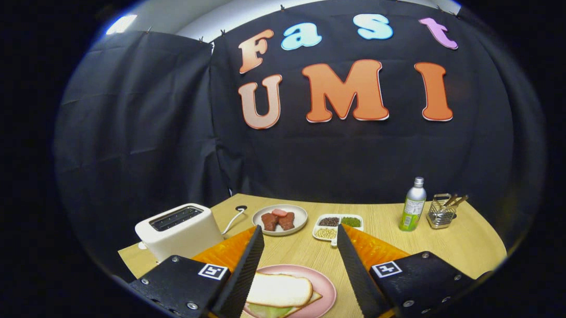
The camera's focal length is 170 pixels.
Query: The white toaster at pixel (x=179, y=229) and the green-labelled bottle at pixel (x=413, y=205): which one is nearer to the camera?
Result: white toaster
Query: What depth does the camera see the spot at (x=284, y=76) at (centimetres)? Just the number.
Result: 82.8
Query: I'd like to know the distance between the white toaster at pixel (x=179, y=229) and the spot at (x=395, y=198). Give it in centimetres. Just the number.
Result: 83.6
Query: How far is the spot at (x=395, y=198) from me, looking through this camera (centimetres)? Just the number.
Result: 65.5
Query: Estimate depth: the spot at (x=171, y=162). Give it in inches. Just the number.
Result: 35.7
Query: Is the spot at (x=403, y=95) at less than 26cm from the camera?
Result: no
